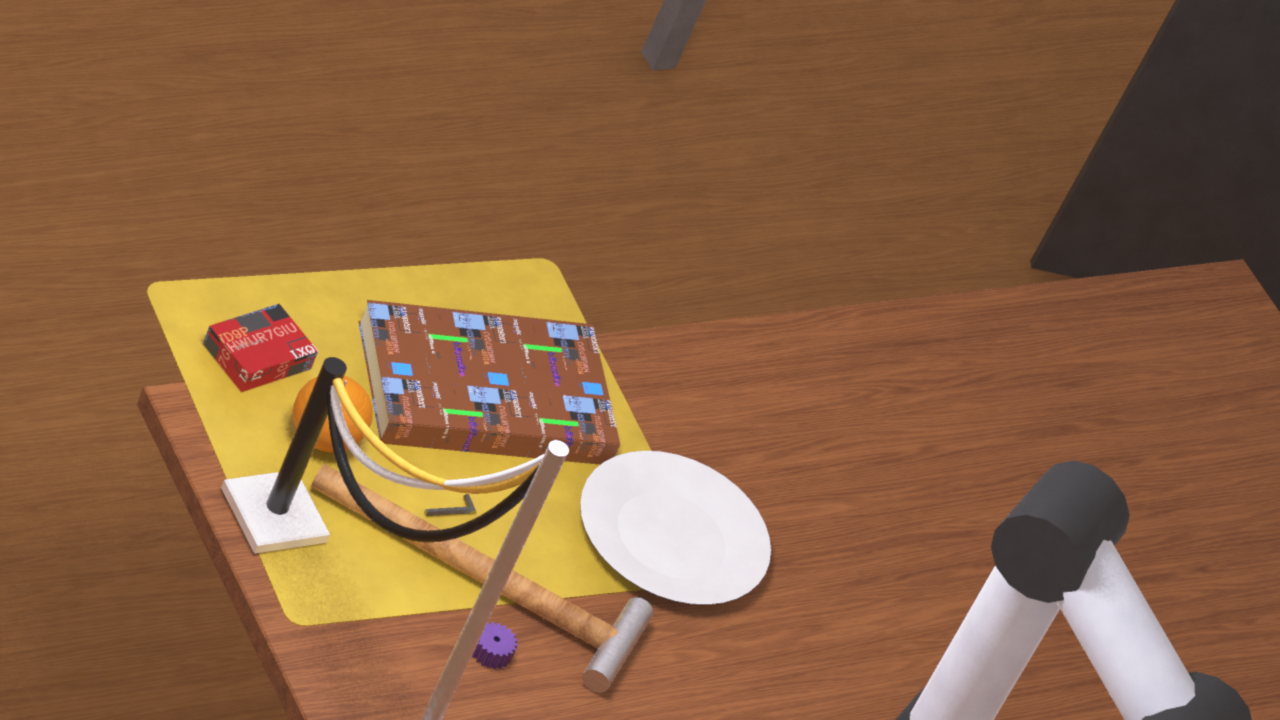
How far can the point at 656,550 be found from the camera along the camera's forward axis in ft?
13.15

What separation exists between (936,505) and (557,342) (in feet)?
1.36

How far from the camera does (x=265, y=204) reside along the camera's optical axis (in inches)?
200.11

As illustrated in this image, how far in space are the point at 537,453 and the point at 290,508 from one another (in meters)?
0.28

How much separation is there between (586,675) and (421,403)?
329 mm

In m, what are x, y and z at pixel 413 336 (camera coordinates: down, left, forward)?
(-0.023, 0.218, 4.060)

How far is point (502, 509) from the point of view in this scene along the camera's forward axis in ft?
11.52

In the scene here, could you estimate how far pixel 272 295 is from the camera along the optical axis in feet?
13.38

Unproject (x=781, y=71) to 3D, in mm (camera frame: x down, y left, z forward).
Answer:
(-383, -188, 5596)

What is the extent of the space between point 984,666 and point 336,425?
61.2cm

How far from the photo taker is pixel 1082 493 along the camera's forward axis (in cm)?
357.1

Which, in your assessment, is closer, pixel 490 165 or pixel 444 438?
pixel 444 438

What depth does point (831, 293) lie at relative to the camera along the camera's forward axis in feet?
17.44

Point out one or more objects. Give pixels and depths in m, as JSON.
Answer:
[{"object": "gear", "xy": [495, 646], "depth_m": 3.832}, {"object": "book", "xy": [487, 382], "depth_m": 4.050}]

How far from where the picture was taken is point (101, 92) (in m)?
5.12

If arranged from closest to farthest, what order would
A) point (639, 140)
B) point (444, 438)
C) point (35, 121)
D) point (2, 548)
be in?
point (444, 438) < point (2, 548) < point (35, 121) < point (639, 140)

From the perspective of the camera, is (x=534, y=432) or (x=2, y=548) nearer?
(x=534, y=432)

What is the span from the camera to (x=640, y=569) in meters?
3.97
